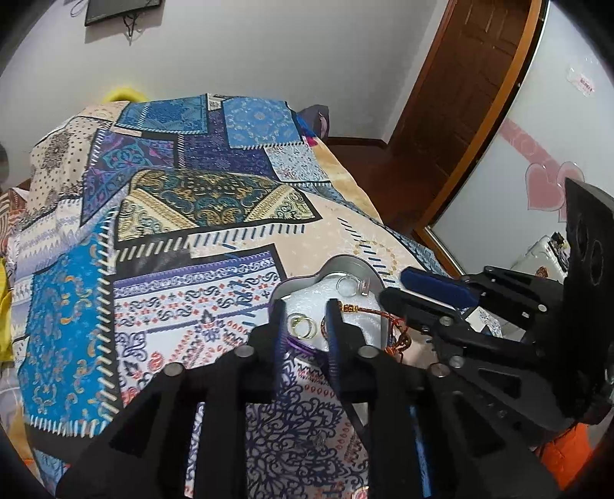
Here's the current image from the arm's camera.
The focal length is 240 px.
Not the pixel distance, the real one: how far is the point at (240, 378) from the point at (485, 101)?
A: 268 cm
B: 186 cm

B

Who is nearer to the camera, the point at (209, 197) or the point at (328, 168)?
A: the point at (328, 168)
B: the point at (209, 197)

B

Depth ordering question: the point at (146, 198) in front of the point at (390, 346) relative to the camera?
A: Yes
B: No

B

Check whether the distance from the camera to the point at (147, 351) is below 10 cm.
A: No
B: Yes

A

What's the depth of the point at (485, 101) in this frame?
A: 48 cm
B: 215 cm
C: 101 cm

C

